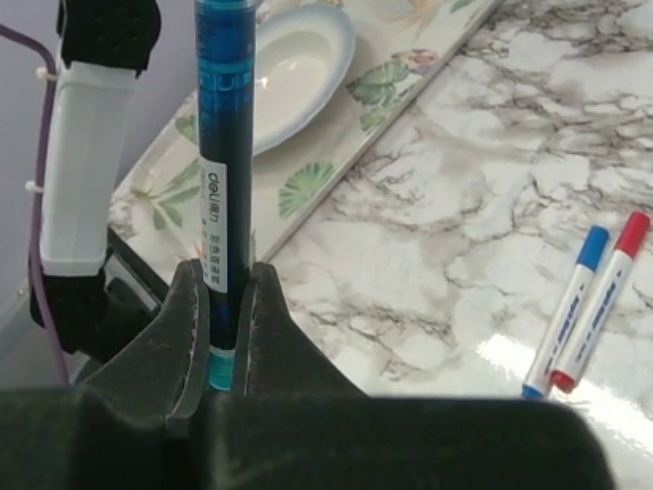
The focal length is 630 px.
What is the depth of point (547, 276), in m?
0.42
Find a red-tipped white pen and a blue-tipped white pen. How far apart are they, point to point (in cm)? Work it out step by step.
Red-tipped white pen: at (579, 350), depth ≈ 37.3 cm
Blue-tipped white pen: at (536, 384), depth ≈ 37.7 cm
Gap in the image plane ≈ 3.2 cm
Depth gap = 37.7 − 37.3 = 0.4 cm
Total distance = √(gap in the image plane² + depth gap²) = √(3.2² + 0.4²) = 3.2 cm
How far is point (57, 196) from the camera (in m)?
0.50
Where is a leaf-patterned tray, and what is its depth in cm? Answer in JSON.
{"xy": [423, 2], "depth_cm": 65.3}
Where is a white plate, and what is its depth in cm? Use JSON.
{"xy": [304, 45], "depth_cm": 69.8}
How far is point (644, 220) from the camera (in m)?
0.39
